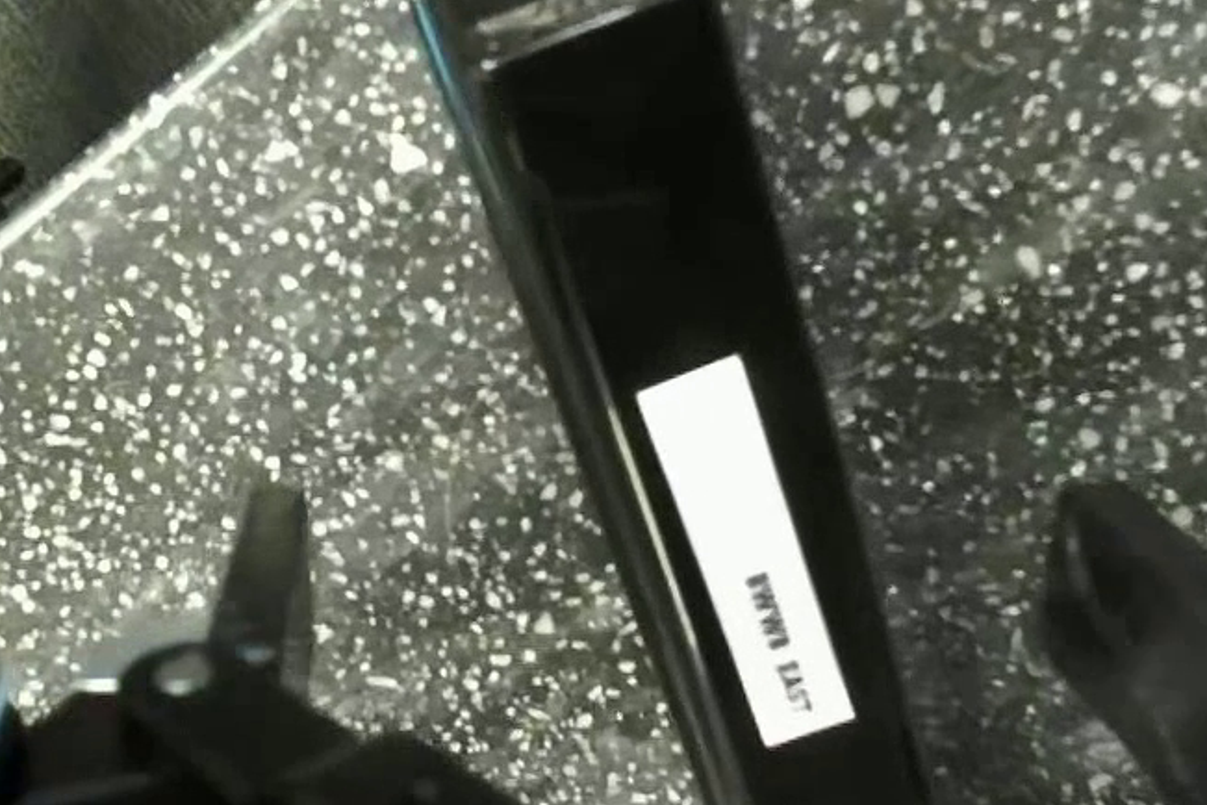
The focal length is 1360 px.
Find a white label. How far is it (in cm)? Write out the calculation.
Pixel: (703, 423)
Endpoints: (701, 568), (796, 536)
Apparent size = sqrt((796 - 701)**2 + (568 - 536)**2) = 100 px
Actual size ~ 1.3 cm
Depth = focal length * actual size / apparent size = 1360 * 1.3 / 100 = 17.7 cm
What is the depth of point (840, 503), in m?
0.177
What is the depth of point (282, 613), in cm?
12.5
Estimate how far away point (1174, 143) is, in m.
0.204
